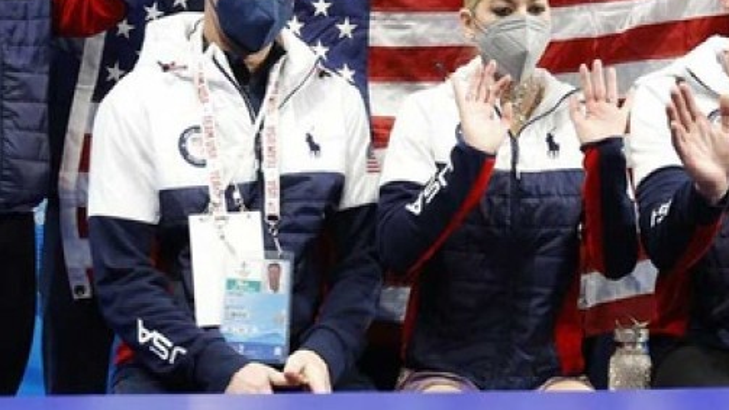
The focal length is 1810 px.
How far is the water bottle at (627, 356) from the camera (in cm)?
443.8
